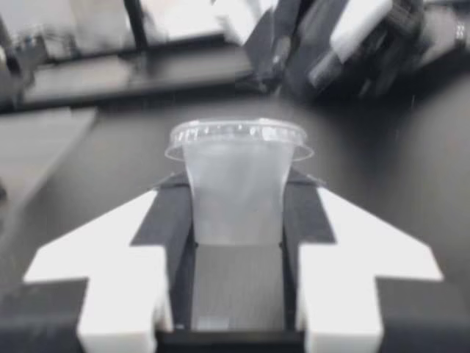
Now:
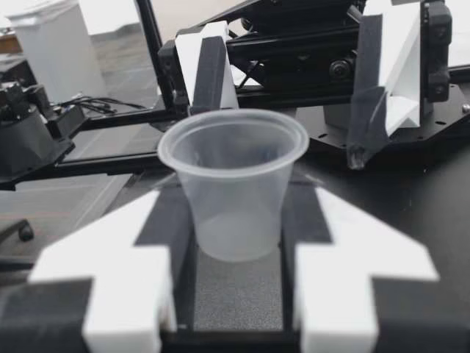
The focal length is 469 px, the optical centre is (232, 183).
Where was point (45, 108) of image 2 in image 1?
[4, 41]
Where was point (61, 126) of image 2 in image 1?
[21, 60]
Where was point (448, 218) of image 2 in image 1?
[435, 151]
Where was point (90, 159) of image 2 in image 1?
[53, 95]
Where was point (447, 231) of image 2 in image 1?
[434, 164]
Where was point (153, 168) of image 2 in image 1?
[120, 105]
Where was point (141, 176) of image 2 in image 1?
[107, 113]
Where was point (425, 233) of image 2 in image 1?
[410, 166]
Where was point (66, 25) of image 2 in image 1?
out of view
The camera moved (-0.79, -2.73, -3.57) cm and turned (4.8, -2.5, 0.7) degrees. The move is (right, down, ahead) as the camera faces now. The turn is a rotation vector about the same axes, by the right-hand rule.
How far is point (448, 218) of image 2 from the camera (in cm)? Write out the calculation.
In image 1: (435, 151)
Lens distortion: small
Without the rotation = (435, 151) rotated by (-4.8, 2.5, -0.7) degrees = (459, 187)
Parallax in y = 187 − 218 = -31 px
Pixels from centre = 187 − 183 = 4 px
Depth = (focal length × move down − pixels from centre × move ahead) / parallax = (469 × (-2.73) − 4 × (-3.57)) / (-31) = (-1280.37 − (-14.28)) / (-31) = -1266.09 / (-31) = 40.8 cm
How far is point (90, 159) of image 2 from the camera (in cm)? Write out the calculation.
In image 1: (53, 95)
Lens distortion: small
Without the rotation = (53, 95) rotated by (-4.8, 2.5, -0.7) degrees = (77, 138)
Parallax in y = 138 − 159 = -21 px
Pixels from centre = 138 − 183 = -45 px
Depth = (focal length × move down − pixels from centre × move ahead) / parallax = (469 × (-2.73) − (-45) × (-3.57)) / (-21) = (-1280.37 − 160.65) / (-21) = -1441.02 / (-21) = 68.6 cm
